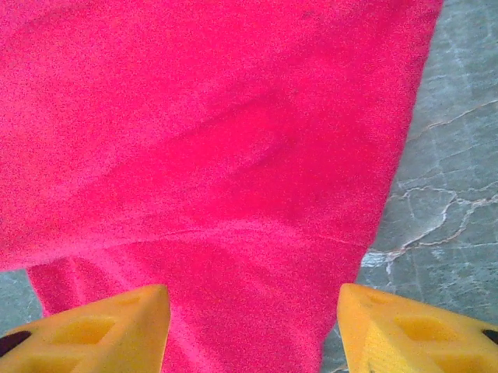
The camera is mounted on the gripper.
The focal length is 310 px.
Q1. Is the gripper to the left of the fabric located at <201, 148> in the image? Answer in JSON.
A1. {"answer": false}

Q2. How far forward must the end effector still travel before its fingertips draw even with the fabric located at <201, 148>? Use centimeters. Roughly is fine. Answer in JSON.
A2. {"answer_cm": 7}

